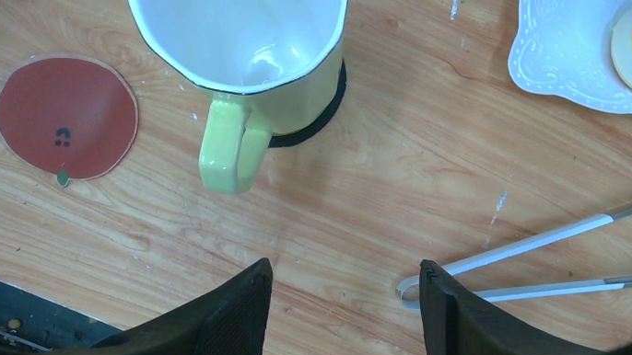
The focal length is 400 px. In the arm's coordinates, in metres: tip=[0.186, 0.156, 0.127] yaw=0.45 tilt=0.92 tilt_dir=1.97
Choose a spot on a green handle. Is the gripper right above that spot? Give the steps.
Green handle: pixel (238, 132)
Going straight down, the gripper lands at: (341, 257)
Error right in the picture ≈ -0.045 m
Error up in the picture ≈ 0.055 m
Picture right, in the arm's axes = (cos(yaw), sin(yaw)) = (cos(0.45), sin(0.45)) = (0.900, 0.435)
Picture up, in the arm's axes = (-sin(yaw), cos(yaw)) = (-0.435, 0.900)
Move = error right · picture right + error up · picture up = -0.045 · (0.900, 0.435) + 0.055 · (-0.435, 0.900) = (-0.064, 0.030) m
Goal = tip + move = (0.186, 0.156) + (-0.064, 0.030) = (0.122, 0.186) m
Length of the move = √((-0.064)² + 0.030²) = 0.071 m
Lined up (within 0.02 m)? 0.071 ≥ 0.02, so no
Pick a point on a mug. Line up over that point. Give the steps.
Mug: pixel (253, 50)
Going straight down, the gripper lands at: (341, 257)
Error right in the picture ≈ -0.055 m
Error up in the picture ≈ 0.129 m
Picture right, in the arm's axes = (cos(yaw), sin(yaw)) = (cos(0.45), sin(0.45)) = (0.900, 0.435)
Picture up, in the arm's axes = (-sin(yaw), cos(yaw)) = (-0.435, 0.900)
Move = error right · picture right + error up · picture up = -0.055 · (0.900, 0.435) + 0.129 · (-0.435, 0.900) = (-0.106, 0.092) m
Goal = tip + move = (0.186, 0.156) + (-0.106, 0.092) = (0.080, 0.248) m
Length of the move = √((-0.106)² + 0.092²) = 0.140 m
Already lined up (within 0.02 m)? 0.140 ≥ 0.02, so no
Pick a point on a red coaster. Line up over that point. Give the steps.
Red coaster: pixel (66, 112)
Going straight down, the gripper lands at: (341, 257)
Error right in the picture ≈ -0.178 m
Error up in the picture ≈ 0.093 m
Picture right, in the arm's axes = (cos(yaw), sin(yaw)) = (cos(0.45), sin(0.45)) = (0.900, 0.435)
Picture up, in the arm's axes = (-sin(yaw), cos(yaw)) = (-0.435, 0.900)
Move = error right · picture right + error up · picture up = -0.178 · (0.900, 0.435) + 0.093 · (-0.435, 0.900) = (-0.201, 0.006) m
Goal = tip + move = (0.186, 0.156) + (-0.201, 0.006) = (-0.015, 0.162) m
Length of the move = √((-0.201)² + 0.006²) = 0.201 m
Already lined up (within 0.02 m)? 0.201 ≥ 0.02, so no
